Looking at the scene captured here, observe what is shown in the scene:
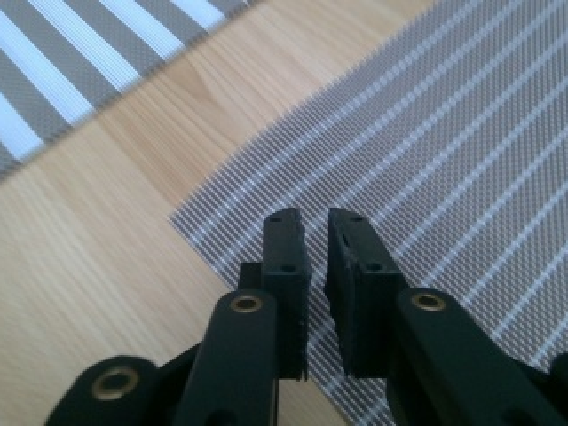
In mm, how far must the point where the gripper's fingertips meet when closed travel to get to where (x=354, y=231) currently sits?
24

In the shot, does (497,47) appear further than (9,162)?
Yes

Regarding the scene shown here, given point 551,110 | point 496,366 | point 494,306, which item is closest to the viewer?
point 496,366

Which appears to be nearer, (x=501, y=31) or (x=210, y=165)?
(x=210, y=165)

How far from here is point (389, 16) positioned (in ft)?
0.557

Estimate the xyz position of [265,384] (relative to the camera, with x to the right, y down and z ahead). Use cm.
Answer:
(-0.3, 2.4, 5.3)

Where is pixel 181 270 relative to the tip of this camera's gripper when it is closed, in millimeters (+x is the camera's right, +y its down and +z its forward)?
(-42, 11, 17)

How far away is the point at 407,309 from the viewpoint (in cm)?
6.8

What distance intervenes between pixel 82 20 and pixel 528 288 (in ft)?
0.675

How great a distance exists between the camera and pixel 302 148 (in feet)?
0.480

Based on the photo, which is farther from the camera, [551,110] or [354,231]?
[551,110]

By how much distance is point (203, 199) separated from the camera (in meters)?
0.139

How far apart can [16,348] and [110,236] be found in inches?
1.75

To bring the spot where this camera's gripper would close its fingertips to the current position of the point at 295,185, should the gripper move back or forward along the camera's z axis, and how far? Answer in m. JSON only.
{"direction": "forward", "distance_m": 0.029}

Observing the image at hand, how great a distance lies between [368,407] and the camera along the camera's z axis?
96 mm

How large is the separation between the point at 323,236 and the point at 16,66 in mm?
146

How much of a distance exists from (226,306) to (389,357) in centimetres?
3.4

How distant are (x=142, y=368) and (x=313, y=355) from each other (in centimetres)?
5.3

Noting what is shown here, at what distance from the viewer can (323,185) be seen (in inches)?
5.56

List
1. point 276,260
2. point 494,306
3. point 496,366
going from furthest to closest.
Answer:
point 494,306 → point 276,260 → point 496,366

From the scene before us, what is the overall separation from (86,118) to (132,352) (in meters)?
0.092

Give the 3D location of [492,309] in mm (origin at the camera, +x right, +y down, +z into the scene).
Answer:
(68, 31, 125)

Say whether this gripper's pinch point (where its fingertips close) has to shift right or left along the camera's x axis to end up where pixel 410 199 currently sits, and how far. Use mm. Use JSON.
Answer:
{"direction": "right", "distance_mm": 38}

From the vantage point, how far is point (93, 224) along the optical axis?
135 millimetres

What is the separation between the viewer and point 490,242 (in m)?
0.134

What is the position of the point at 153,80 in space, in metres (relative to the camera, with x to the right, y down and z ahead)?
(-0.053, -0.054, 0.157)

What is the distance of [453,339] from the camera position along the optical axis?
0.061 metres
